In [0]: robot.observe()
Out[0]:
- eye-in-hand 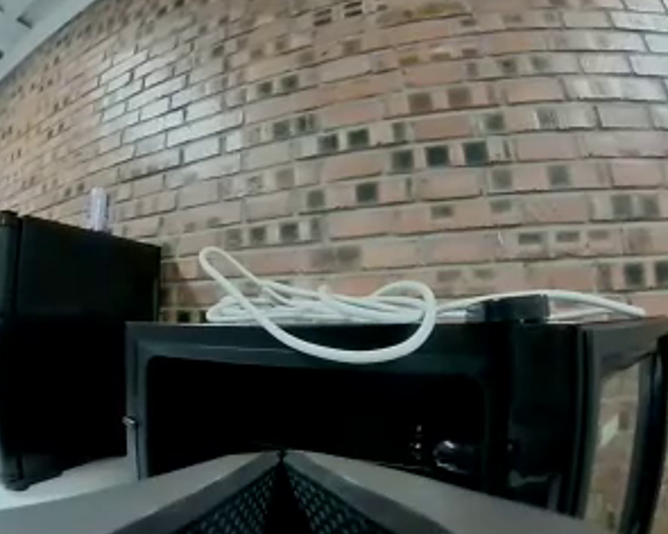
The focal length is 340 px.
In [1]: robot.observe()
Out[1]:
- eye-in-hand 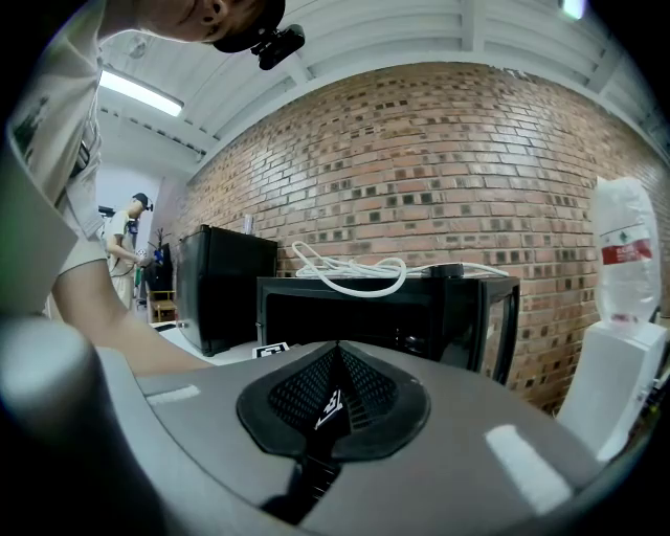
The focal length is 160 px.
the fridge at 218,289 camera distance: 19.8 inches
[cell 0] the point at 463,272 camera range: 23.9 inches
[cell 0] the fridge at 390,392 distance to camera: 11.6 inches
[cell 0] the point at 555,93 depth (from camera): 23.5 inches
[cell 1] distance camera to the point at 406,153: 22.8 inches
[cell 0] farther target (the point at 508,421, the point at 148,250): the point at 148,250
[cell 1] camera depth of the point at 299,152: 32.3 inches
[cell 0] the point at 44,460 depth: 16.5 inches
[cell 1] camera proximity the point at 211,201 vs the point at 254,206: the point at 254,206
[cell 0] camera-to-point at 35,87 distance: 46.0 inches
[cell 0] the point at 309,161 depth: 28.0 inches
